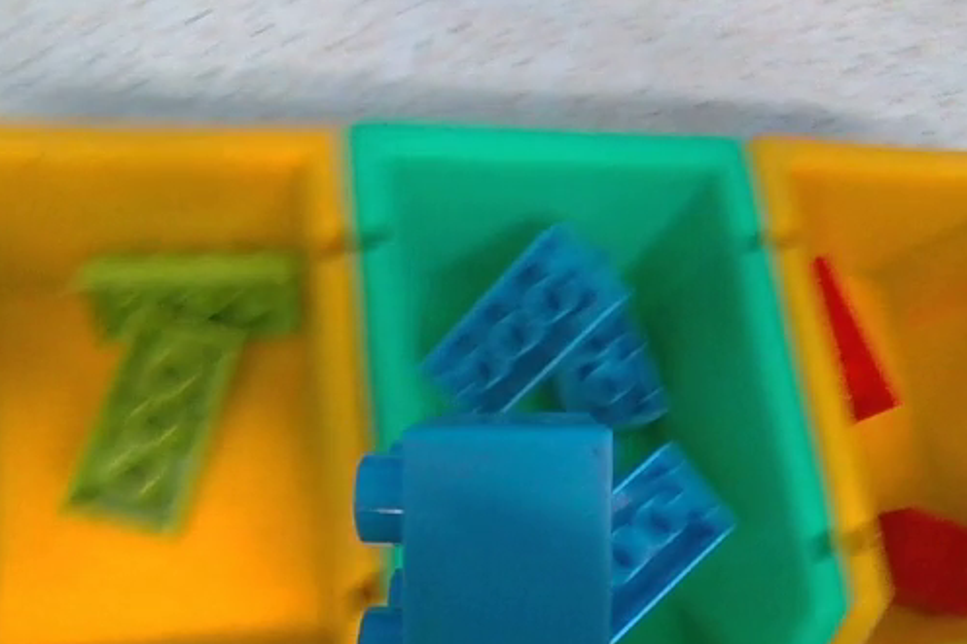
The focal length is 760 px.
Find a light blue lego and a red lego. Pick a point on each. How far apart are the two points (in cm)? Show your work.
Light blue lego: pixel (497, 500), depth ≈ 6.8 cm
Red lego: pixel (936, 553), depth ≈ 27.3 cm
Difference across the image ≈ 17.1 cm
Depth difference = 27.3 − 6.8 = 20.5 cm
Total distance = √(difference across the image² + depth difference²) = √(17.1² + 20.5²) = 26.7 cm
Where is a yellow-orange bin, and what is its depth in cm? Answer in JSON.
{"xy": [954, 248], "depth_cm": 28.5}
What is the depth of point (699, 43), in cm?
33.6
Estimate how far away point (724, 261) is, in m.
0.226
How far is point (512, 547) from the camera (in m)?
0.069
